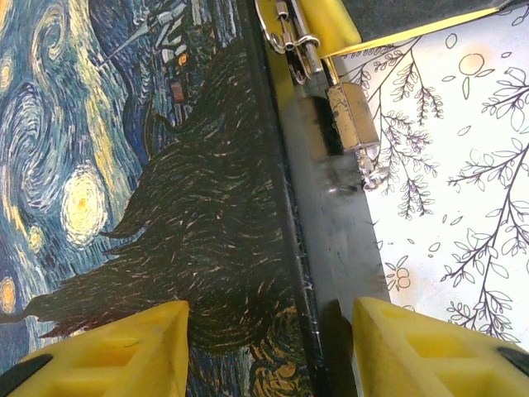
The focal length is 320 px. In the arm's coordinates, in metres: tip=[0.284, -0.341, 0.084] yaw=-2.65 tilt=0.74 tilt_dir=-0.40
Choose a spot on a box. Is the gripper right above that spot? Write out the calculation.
Box: at (124, 165)
Where the gripper would land: (273, 316)
Error right in the image ≈ -0.051 m
Error up in the image ≈ 0.049 m
Image right, in the arm's axes = (cos(yaw), sin(yaw)) = (cos(-2.65), sin(-2.65)) = (-0.882, -0.472)
Image up, in the arm's axes = (-sin(yaw), cos(yaw)) = (0.472, -0.882)
Move = error right × image right + error up × image up = -0.051 × (-0.882, -0.472) + 0.049 × (0.472, -0.882) = (0.068, -0.019) m
Target = tip + move = (0.284, -0.341) + (0.068, -0.019) = (0.352, -0.360) m
Length of the move = √(0.068² + (-0.019)²) = 0.071 m
Lined up (within 0.02 m)? 0.071 ≥ 0.02, so no
